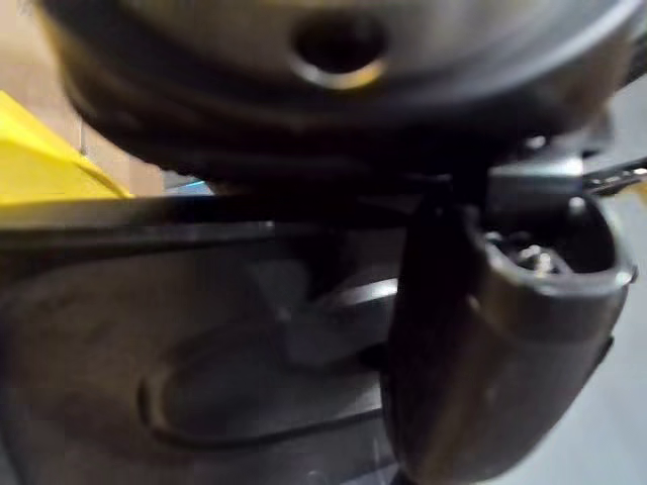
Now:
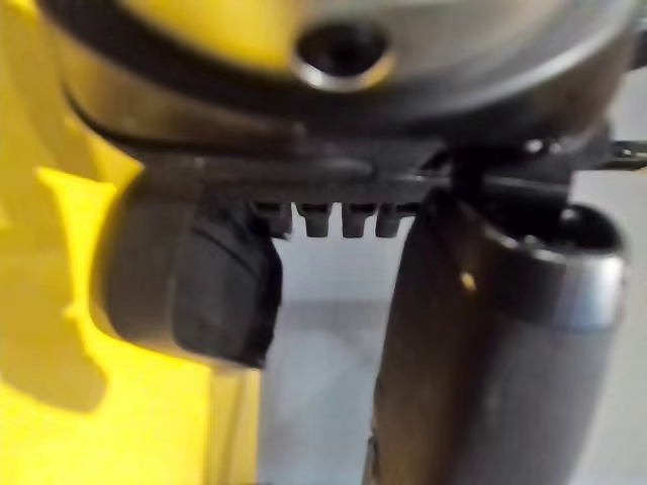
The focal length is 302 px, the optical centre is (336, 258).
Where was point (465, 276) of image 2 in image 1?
moved
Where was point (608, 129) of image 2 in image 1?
on the gripper
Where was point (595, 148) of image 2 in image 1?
on the gripper
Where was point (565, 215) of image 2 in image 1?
on the gripper
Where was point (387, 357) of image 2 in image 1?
on the gripper
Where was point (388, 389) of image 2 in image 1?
on the gripper
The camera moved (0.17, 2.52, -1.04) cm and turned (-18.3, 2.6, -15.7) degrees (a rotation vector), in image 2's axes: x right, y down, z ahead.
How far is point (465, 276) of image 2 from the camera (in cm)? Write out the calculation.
Match in image 1: it moved, so can't triangulate
Depth by eye ~ 4.7 cm
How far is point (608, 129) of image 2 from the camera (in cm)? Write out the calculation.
Match in image 1: it moves with the camera, so can't triangulate
Depth by eye ~ 5.5 cm
